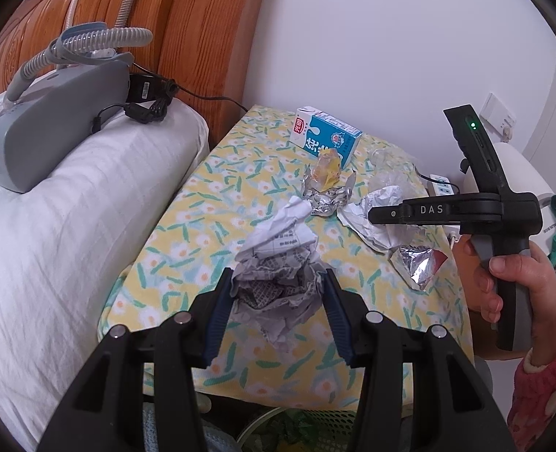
The flowered table @ 194,218 appears at a camera distance of 0.22m.
The vector from the flowered table @ 194,218 to the spot at 465,200 has a length of 0.24m.
The z-distance from the camera to the spot at 217,329 is 0.08m.
The crumpled printed paper ball @ 278,273 has a depth from the camera of 0.10m.
When the spot at 465,200 and the wooden headboard @ 194,39 are compared by camera distance, the farther is the wooden headboard @ 194,39.
The z-distance from the camera to the spot at 276,308 is 0.10m.
Along the optical axis, the spot at 435,311 lies beyond the spot at 183,280 by 0.03m.
